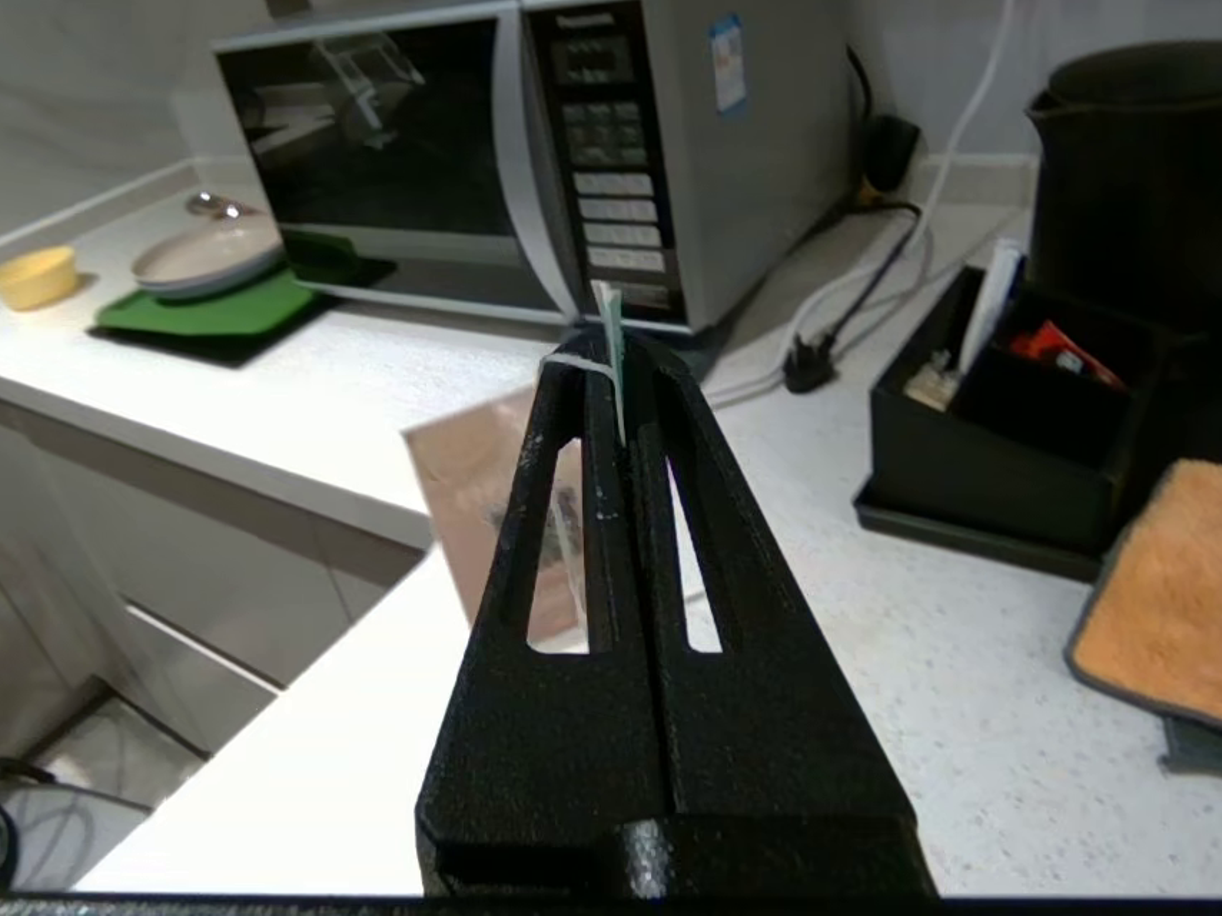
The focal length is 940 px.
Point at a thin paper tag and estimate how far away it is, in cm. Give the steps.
Location: (726, 33)
Edges: (724, 18), (731, 111)
Span in the image = sqrt((731 - 724)^2 + (111 - 18)^2) = 93 px
Real span ≈ 6.3 cm
Depth = focal length * real span / span in the image = 940 * 6.3 / 93 = 63.7 cm
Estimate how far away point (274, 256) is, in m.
1.042
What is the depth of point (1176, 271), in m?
0.548
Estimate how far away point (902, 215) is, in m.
0.848
